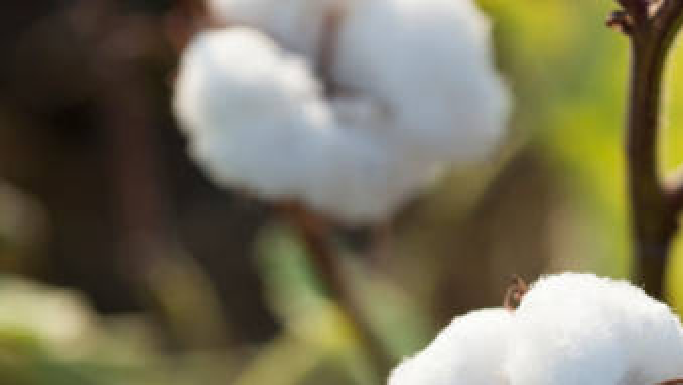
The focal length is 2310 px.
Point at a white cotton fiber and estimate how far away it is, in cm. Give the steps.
Location: (337, 69)
Edges: (184, 53), (506, 93)
Size in pixels = √((506 - 184)² + (93 - 53)²) = 324 px
Real size ≈ 7.9 cm
Depth = focal length · real size / size in pixels = 2310 · 7.9 / 324 = 56.3 cm
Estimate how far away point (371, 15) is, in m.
0.569
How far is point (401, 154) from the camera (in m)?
0.569
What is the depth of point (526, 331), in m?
0.407
